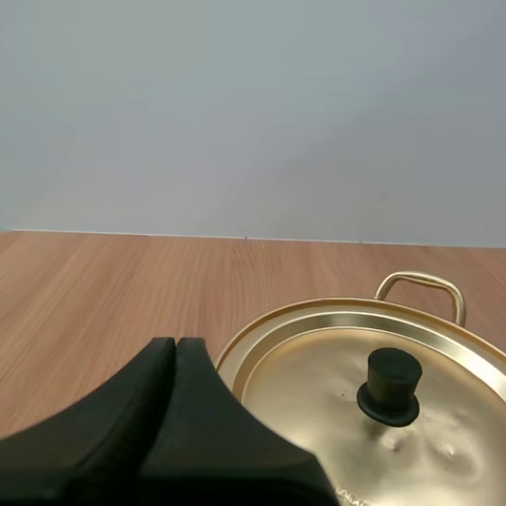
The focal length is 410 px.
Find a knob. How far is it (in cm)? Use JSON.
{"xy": [387, 400], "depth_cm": 17.7}
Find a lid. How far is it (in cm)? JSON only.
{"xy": [412, 411], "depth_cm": 18.1}
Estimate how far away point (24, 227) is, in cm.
52.2
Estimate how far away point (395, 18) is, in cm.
37.7
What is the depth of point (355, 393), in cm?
19.7
